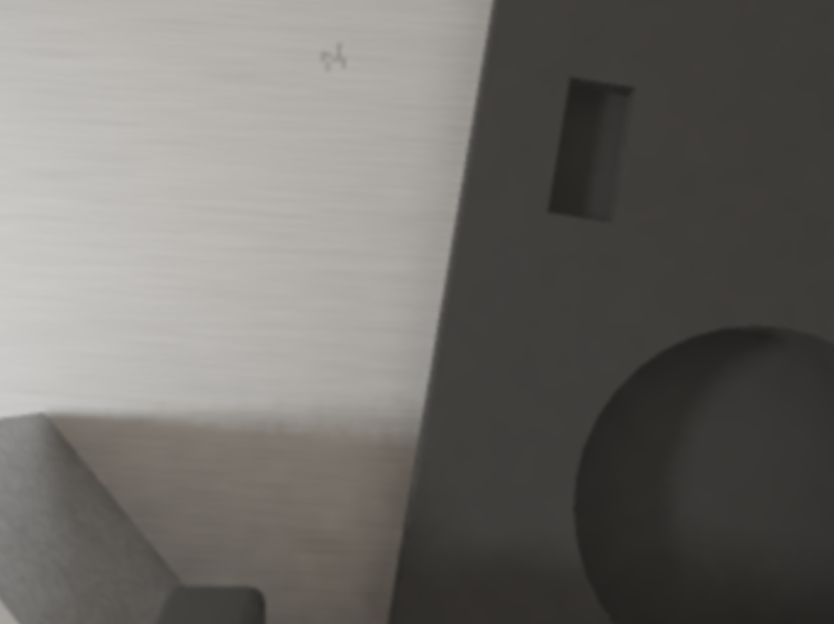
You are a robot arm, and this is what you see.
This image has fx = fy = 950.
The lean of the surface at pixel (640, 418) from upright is 90°.
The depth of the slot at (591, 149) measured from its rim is 0.4 centimetres.
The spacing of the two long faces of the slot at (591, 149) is 0.9 centimetres.
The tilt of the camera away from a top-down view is 3°.
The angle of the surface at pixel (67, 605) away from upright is 0°.
